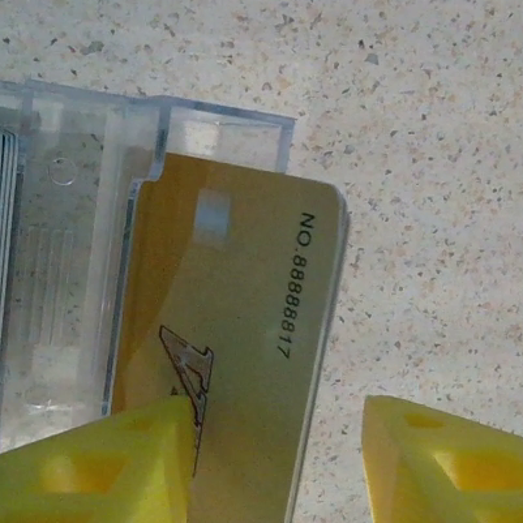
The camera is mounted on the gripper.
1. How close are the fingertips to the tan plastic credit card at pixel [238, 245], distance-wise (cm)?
3.3 cm
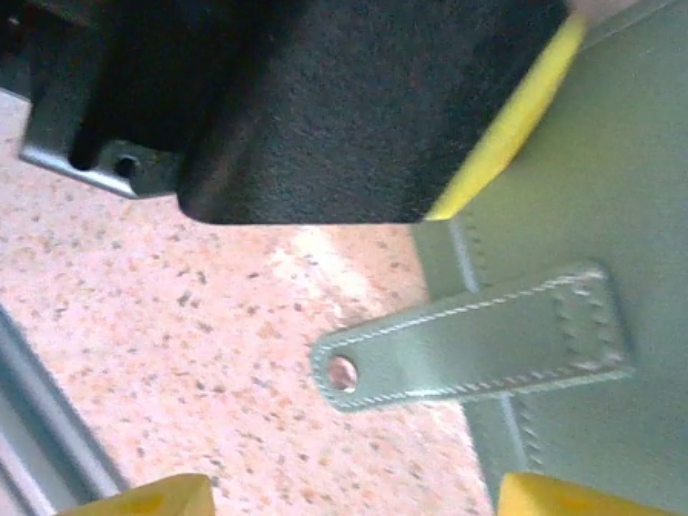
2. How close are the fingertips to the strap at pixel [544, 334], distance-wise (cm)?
6.1 cm
